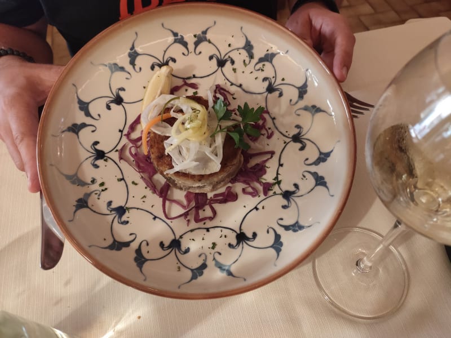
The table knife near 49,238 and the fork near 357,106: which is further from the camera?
The fork.
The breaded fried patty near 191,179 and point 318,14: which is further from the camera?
Point 318,14.
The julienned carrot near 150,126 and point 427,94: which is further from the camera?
The julienned carrot near 150,126.
